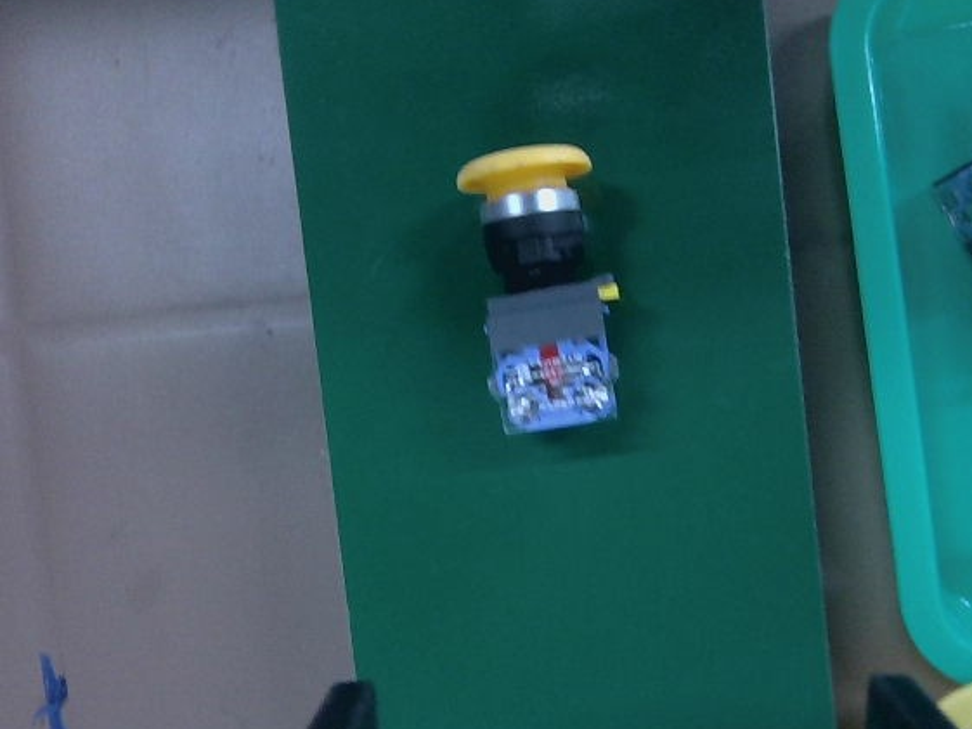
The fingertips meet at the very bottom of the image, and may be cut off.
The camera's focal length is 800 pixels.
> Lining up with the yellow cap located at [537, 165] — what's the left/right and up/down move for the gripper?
Left 0.018 meters; up 0.120 meters.
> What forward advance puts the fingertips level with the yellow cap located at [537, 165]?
0.075 meters.
